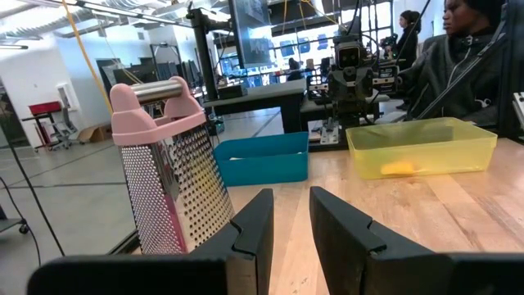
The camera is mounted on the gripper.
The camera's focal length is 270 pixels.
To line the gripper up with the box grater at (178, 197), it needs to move 11.9 centimetres left.
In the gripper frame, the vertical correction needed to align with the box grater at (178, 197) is 11.5 centimetres down.
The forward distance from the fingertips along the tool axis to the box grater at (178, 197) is 19.7 centimetres.
